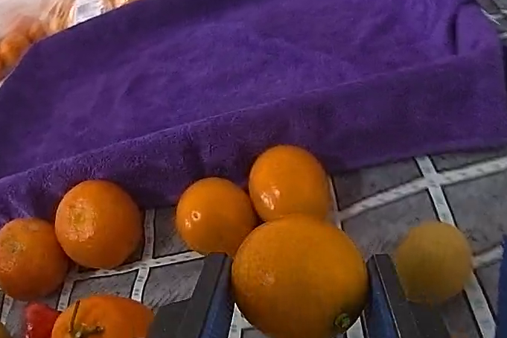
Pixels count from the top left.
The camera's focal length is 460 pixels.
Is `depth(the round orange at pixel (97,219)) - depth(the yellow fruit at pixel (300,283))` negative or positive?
Positive
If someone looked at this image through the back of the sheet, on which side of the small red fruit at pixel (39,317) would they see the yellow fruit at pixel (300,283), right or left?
Left
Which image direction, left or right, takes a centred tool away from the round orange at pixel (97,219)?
Right
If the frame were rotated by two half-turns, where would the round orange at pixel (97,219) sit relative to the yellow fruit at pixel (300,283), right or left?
Left
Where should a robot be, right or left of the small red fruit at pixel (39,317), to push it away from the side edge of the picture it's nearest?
Left
